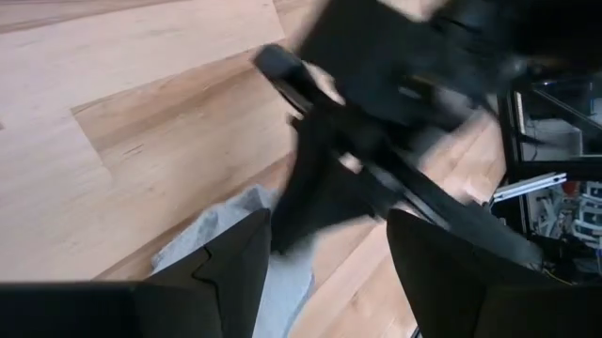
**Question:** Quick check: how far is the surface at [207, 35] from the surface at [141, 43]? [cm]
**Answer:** About 5 cm.

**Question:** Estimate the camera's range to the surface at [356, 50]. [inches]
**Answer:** It's about 4 in away.

